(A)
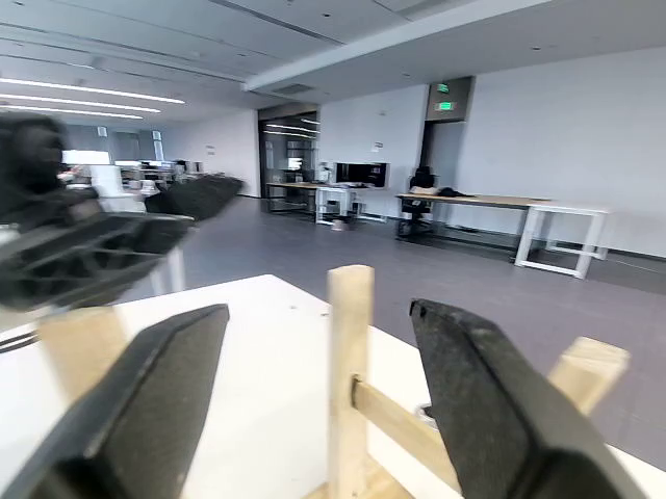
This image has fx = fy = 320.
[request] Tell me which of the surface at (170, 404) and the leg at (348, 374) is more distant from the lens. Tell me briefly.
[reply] The leg at (348, 374), by depth.
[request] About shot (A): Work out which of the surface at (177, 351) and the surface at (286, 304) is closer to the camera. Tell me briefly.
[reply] The surface at (177, 351) is nearer.
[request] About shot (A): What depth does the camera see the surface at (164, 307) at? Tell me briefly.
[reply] Approximately 25.4 inches.
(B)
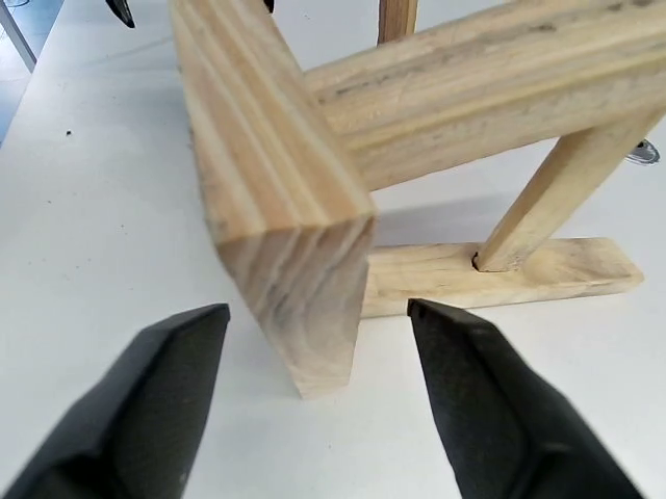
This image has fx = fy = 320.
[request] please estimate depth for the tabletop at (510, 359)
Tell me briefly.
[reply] I'd estimate 2.5 inches.
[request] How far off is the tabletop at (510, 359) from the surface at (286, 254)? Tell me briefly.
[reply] Around 1.9 inches.
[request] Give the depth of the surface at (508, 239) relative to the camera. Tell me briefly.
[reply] Maybe 6.2 inches.
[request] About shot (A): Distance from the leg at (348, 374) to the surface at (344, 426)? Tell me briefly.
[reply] I'd say 1.7 inches.
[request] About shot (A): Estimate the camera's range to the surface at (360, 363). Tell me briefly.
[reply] Approximately 8.6 inches.
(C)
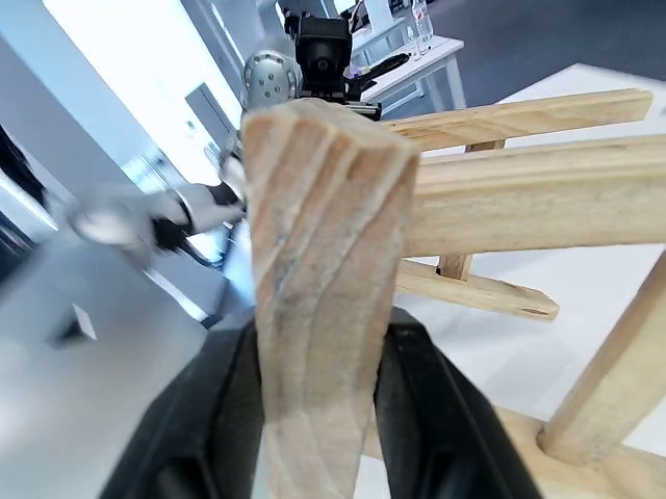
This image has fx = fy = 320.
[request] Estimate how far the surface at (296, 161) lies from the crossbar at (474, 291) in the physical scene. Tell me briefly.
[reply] Best guess: 9.4 inches.
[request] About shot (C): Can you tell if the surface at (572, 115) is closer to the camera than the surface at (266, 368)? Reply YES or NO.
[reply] NO
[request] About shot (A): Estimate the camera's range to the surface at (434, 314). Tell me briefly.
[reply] The depth is 3.4 inches.
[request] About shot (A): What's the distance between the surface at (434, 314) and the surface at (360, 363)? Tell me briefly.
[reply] roughly 5.7 inches
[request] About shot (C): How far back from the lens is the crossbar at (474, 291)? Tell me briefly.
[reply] Depth: 10.3 inches.
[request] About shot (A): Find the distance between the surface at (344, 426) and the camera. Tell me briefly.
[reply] 9.1 inches.
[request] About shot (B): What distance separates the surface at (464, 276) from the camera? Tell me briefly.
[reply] 7.2 inches.
